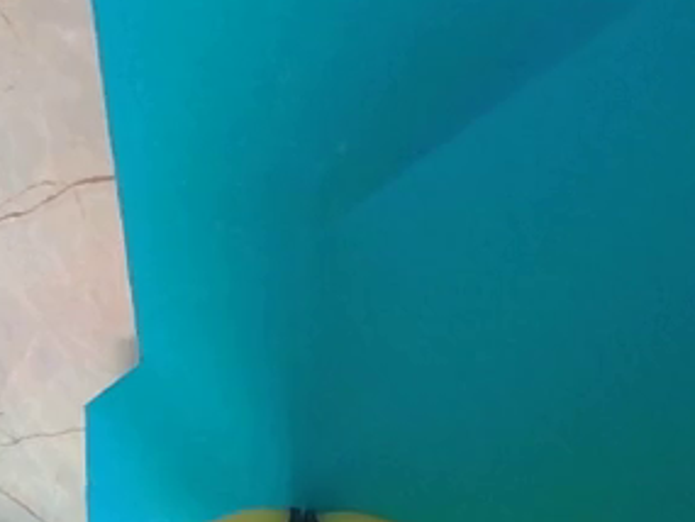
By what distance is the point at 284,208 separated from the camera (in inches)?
3.02

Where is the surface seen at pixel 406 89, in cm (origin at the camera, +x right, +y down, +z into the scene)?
(0.4, -1.2, 6.6)

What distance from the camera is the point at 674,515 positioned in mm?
72

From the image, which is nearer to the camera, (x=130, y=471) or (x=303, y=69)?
(x=303, y=69)

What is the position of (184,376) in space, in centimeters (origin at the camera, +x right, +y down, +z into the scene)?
(-1.6, 1.1, 9.4)

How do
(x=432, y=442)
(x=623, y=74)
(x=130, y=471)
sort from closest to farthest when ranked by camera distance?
1. (x=623, y=74)
2. (x=432, y=442)
3. (x=130, y=471)

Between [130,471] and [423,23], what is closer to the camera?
[423,23]

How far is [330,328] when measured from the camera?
0.081 meters

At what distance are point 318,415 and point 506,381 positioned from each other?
1.9cm

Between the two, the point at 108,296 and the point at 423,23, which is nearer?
the point at 423,23

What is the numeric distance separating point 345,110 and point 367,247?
0.44 inches

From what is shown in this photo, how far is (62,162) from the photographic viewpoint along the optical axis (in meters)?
0.092

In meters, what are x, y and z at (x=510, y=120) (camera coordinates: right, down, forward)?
(0.011, -0.009, 0.063)

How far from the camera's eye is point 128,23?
0.076m

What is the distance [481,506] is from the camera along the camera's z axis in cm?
8.0

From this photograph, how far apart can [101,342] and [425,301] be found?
0.043 meters

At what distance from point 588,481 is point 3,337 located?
7.1cm

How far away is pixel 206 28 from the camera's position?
72mm

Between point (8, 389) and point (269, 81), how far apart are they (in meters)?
0.066

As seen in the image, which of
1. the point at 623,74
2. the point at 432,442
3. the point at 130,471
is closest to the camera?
the point at 623,74

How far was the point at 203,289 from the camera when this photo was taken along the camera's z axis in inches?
3.39

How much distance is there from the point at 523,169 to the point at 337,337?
24mm

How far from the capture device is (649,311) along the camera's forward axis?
0.066 meters
